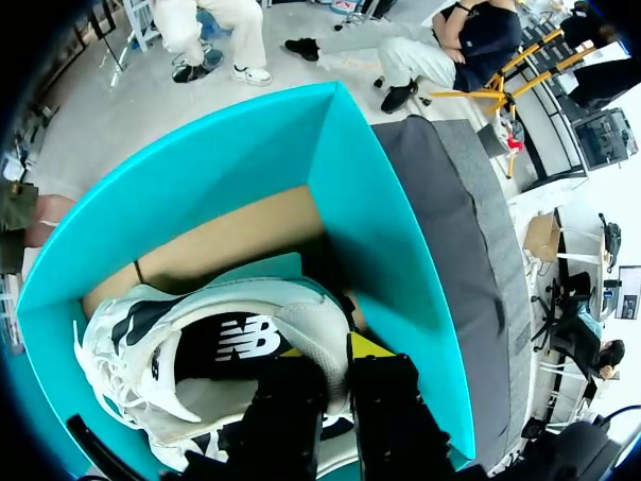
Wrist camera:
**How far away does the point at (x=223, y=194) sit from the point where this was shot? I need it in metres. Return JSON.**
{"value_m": 0.161}

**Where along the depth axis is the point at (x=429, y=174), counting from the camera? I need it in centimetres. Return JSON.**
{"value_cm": 25.8}

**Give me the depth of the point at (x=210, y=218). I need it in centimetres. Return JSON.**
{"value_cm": 19.6}

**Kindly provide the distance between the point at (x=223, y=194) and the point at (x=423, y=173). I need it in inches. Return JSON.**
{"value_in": 9.2}

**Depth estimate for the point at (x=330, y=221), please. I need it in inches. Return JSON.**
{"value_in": 7.8}

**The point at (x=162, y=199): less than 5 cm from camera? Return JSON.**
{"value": false}

